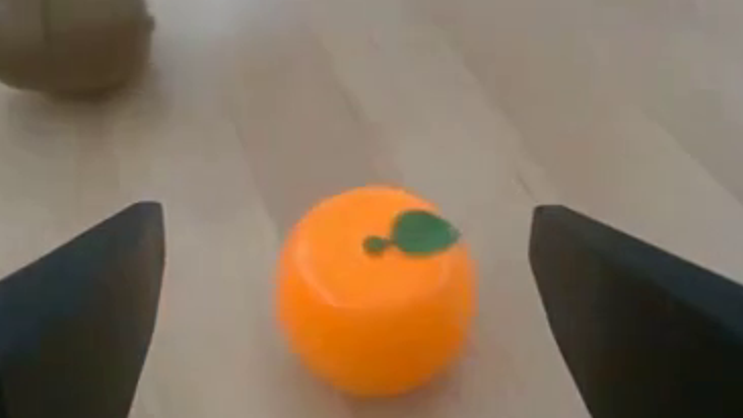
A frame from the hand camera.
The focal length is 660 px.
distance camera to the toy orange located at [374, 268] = 15.6 centimeters
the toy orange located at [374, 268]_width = 4.8 centimeters
